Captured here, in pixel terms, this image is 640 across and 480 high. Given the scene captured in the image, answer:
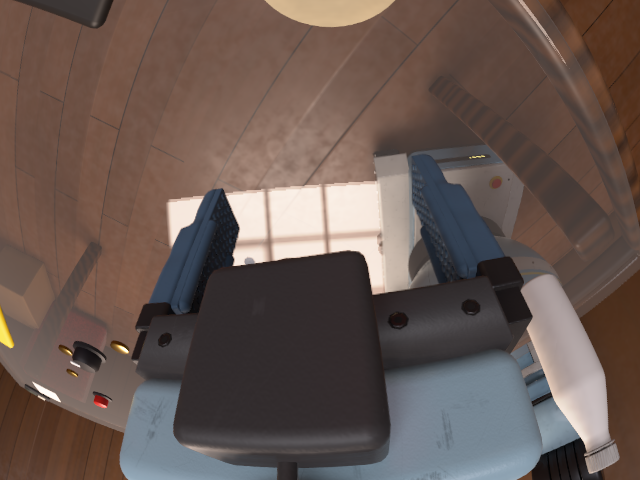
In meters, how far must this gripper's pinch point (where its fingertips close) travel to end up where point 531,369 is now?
0.593

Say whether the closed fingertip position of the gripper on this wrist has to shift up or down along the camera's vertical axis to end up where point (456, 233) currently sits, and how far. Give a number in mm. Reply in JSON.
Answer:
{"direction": "down", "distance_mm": 22}

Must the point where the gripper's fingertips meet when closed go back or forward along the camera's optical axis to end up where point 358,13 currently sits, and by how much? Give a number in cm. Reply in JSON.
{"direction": "back", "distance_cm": 5.0}

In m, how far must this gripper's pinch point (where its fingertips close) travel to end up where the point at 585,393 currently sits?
0.265

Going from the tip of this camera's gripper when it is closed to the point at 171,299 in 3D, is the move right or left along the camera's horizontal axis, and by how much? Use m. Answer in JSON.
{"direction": "left", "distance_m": 0.052}

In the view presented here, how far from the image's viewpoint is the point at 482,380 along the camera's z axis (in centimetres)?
5.2

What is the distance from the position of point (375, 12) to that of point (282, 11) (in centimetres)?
3.9

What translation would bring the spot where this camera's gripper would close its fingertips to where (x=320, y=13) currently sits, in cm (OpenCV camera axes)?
(0.1, -7.1, -5.0)

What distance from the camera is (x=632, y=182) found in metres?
0.206

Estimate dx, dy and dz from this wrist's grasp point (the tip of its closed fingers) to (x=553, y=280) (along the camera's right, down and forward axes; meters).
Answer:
(0.235, 0.064, 0.093)

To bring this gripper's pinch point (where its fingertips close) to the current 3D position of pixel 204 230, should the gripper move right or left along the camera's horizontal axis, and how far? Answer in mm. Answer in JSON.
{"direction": "left", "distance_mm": 49}

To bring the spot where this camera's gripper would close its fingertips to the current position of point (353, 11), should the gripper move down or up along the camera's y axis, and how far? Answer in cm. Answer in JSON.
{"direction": "up", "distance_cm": 7.2}

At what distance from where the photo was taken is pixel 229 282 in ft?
0.183

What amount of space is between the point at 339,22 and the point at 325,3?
0.41 inches

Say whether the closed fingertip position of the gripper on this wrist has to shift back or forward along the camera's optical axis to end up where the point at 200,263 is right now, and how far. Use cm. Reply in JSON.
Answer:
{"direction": "back", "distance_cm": 4.3}

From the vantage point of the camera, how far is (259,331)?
1.83 inches

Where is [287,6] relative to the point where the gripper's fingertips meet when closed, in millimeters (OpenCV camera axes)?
(-13, -73, -53)

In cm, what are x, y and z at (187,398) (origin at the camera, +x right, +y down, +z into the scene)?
(-2.0, 2.3, 3.9)

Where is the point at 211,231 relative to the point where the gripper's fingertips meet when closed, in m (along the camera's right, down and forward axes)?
(-0.046, 0.020, -0.029)
